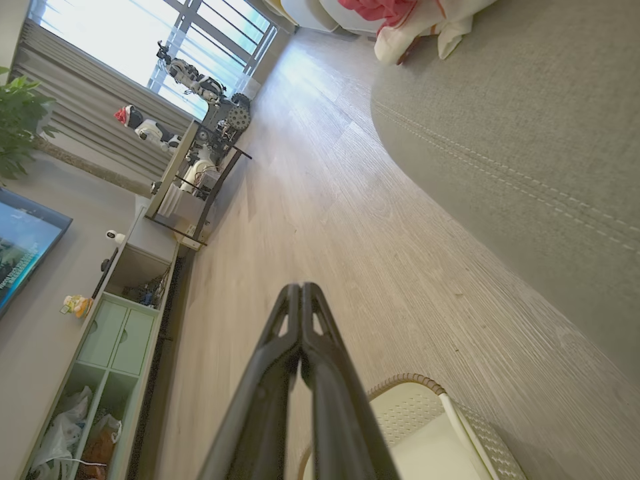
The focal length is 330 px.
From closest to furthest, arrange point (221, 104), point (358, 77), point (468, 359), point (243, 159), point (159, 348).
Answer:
1. point (468, 359)
2. point (358, 77)
3. point (159, 348)
4. point (243, 159)
5. point (221, 104)

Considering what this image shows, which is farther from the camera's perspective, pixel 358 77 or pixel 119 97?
pixel 119 97

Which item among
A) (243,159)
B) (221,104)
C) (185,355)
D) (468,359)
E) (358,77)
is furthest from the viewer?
(221,104)

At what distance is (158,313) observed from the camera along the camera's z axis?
1.89 meters

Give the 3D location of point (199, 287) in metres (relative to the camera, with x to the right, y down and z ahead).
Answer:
(-0.760, 0.299, 2.048)

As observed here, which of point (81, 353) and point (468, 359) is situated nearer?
point (468, 359)

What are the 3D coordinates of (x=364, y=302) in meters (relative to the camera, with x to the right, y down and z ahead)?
(0.103, 0.147, 0.790)

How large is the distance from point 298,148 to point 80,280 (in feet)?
5.78

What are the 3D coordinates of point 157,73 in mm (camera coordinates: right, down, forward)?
(-1694, -1738, 3314)

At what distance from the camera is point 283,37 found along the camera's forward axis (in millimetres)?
3215

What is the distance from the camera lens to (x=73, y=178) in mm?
2850

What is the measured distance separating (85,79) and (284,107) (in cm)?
233.2

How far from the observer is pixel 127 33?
312.3cm

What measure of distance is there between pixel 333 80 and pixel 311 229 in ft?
2.98

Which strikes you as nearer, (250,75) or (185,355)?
(185,355)

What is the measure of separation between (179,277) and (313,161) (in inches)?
71.05

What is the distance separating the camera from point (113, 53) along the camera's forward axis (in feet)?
10.40

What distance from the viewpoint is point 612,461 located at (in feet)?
1.20

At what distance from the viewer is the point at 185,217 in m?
2.35

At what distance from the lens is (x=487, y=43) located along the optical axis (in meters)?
0.24

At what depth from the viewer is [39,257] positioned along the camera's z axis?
6.757 ft

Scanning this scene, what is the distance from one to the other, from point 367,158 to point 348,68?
2.346 feet

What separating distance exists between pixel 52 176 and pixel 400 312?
332.7 cm
